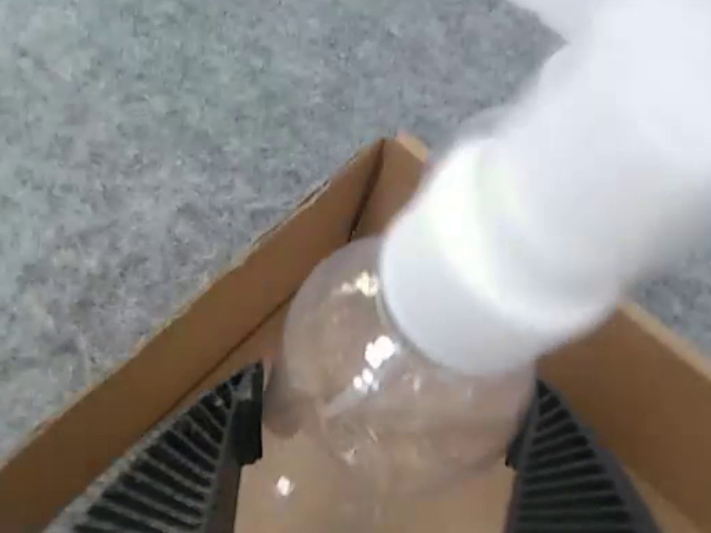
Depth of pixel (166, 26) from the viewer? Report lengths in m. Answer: 0.299 m
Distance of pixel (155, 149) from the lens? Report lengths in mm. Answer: 274 mm
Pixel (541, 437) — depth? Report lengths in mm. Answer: 106 mm
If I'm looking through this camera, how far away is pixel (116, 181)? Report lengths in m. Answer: 0.264 m
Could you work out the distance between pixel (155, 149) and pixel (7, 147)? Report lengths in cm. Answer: 6.0 cm
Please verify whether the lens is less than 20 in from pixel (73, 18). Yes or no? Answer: Yes
